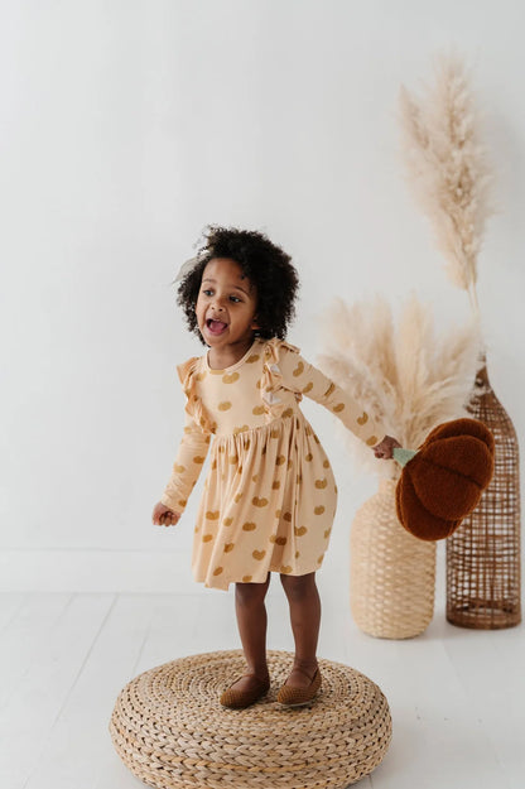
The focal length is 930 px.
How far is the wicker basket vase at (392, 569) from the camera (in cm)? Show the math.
Edge pixels: (392, 479), (389, 640)
Real span ≈ 38.7 cm
Span in pixels = √((392 − 389)² + (640 − 479)²) = 161 px
Depth = focal length × real span / span in pixels = 930 × 38.7 / 161 = 223.5 cm
